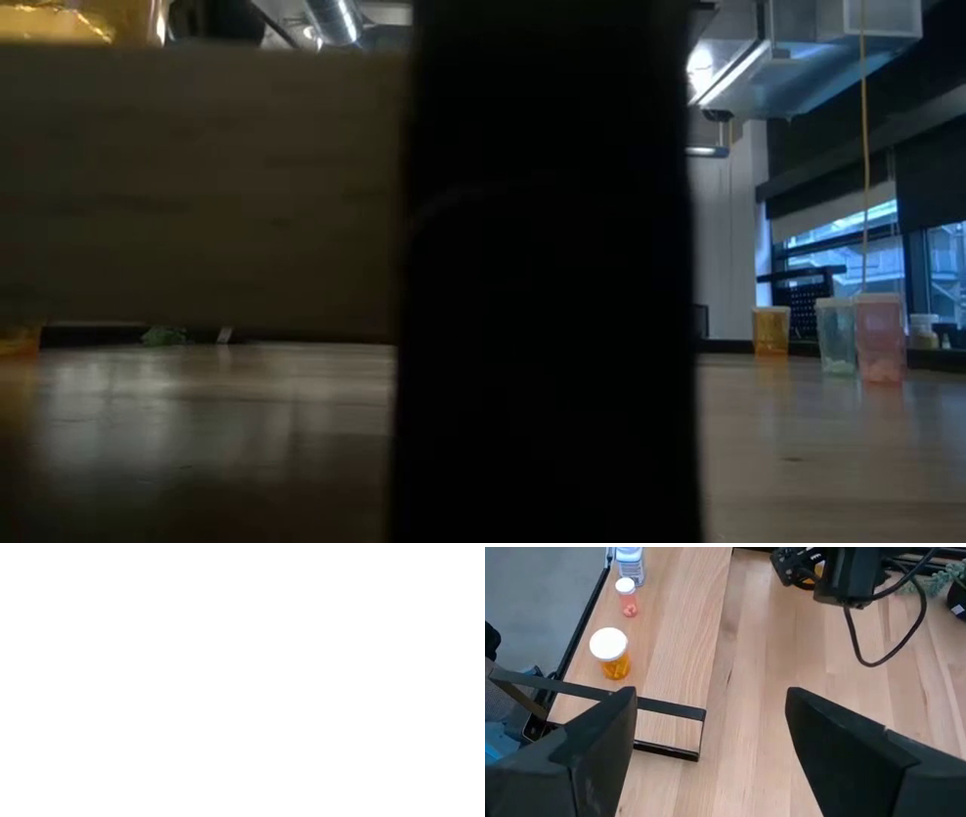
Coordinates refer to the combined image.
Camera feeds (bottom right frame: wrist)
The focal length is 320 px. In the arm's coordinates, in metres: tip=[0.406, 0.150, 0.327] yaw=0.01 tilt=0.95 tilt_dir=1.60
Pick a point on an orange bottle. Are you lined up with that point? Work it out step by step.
Orange bottle: at (610, 653)
Spot straight below the gripper: (696, 814)
Gap right in the picture ≈ -0.101 m
Gap up in the picture ≈ 0.158 m
Picture right, in the arm's axes = (cos(yaw), sin(yaw)) = (cos(0.01), sin(0.01)) = (1.000, 0.010)
Picture up, in the arm's axes = (-sin(yaw), cos(yaw)) = (-0.010, 1.000)
Move = gap right * picture right + gap up * picture up = -0.101 * (1.000, 0.010) + 0.158 * (-0.010, 1.000) = (-0.103, 0.157) m
Goal = tip + move = (0.406, 0.150) + (-0.103, 0.157) = (0.303, 0.307) m
Length of the move = sqrt((-0.103)^2 + 0.157^2) = 0.188 m
Lined up (within 0.02 m)? 0.188 >= 0.02, so no
